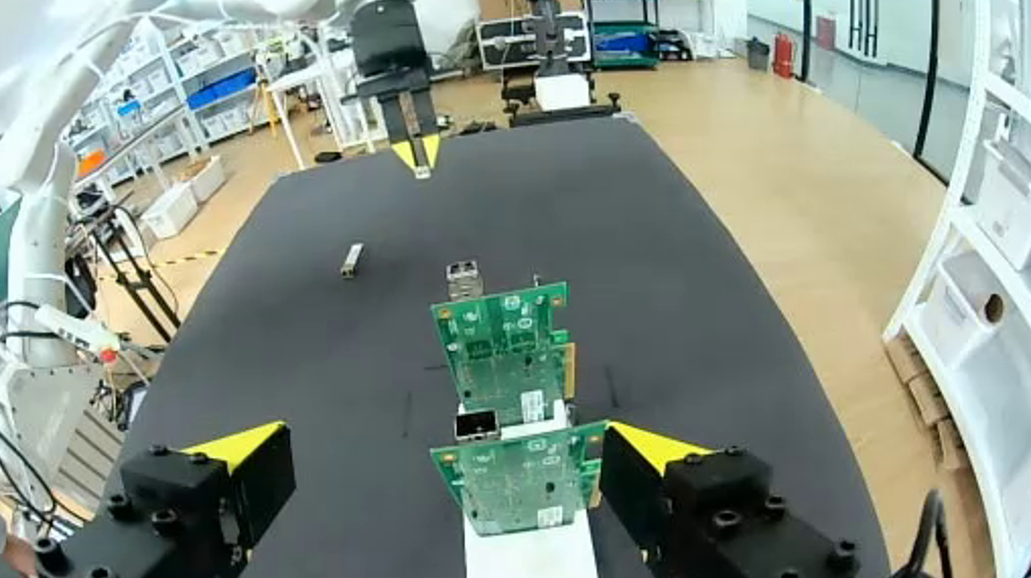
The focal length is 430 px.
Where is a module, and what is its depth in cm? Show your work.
Pixel: (504, 353)
Edges: (450, 369), (566, 348)
Apparent size = √((566 - 450)² + (369 - 348)²) = 118 px
Actual size ≈ 6.4 cm
Depth = focal length × actual size / apparent size = 430 × 6.4 / 118 = 23.3 cm
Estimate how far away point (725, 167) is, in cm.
185.4
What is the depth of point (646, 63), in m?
3.110
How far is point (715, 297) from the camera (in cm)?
35.2
